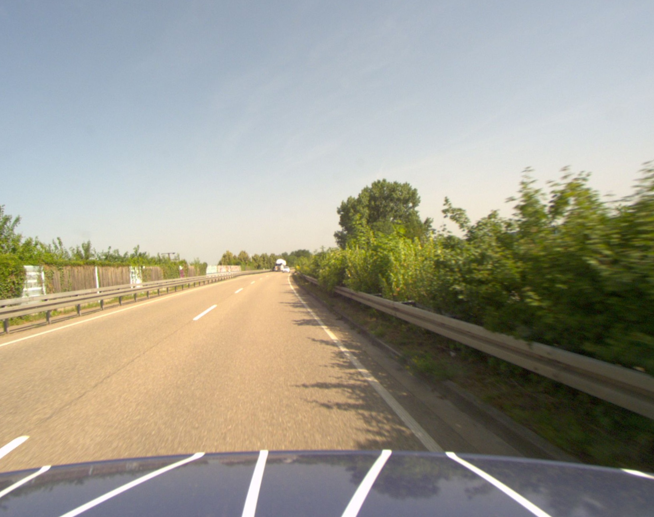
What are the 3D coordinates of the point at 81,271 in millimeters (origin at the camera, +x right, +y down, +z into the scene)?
(-13320, 680, 17610)

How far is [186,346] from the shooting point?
7.35 metres

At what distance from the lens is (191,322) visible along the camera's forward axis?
34.9 ft

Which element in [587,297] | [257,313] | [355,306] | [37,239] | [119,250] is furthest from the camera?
[119,250]

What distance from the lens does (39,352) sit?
22.3ft

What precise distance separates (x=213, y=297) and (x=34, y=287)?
27.6ft

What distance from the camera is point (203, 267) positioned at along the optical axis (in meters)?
46.1

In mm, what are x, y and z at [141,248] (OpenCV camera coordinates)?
(-16891, -927, 30374)

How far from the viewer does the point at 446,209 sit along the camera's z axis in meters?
6.20

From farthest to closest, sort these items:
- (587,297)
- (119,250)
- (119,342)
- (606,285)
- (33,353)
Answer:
1. (119,250)
2. (119,342)
3. (33,353)
4. (587,297)
5. (606,285)

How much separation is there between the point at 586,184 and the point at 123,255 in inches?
1139

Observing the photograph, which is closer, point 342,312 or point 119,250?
point 342,312

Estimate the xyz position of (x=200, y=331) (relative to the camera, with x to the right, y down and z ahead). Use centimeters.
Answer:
(-338, 192, 908)

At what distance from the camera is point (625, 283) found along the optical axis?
118 inches

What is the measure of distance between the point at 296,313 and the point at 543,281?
9.10 metres

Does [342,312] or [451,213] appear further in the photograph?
[342,312]

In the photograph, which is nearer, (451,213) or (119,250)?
(451,213)

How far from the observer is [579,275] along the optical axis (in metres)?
3.66

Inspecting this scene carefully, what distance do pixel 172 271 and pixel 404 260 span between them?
3032 cm

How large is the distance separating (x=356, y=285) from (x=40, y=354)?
791cm

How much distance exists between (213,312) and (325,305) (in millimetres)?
4113

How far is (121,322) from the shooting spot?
10.7m

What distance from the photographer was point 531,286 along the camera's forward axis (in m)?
4.30
